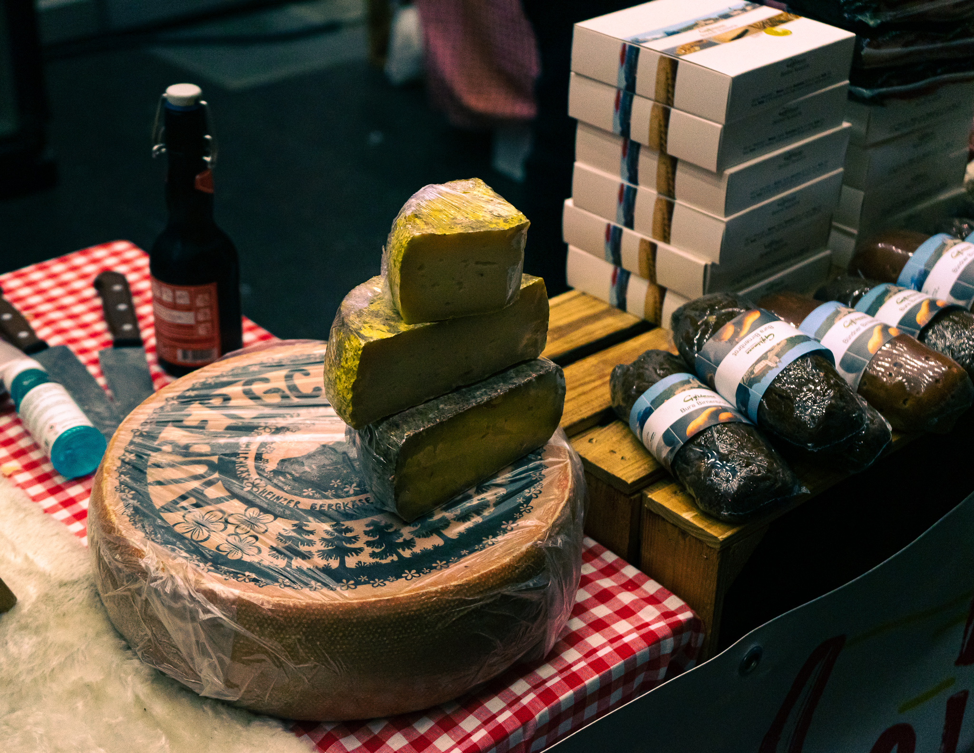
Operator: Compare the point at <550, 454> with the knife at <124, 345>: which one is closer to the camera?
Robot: the point at <550, 454>
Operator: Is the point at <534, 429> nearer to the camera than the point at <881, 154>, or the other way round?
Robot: the point at <534, 429>
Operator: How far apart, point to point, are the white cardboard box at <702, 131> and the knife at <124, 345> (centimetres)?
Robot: about 50.2 cm
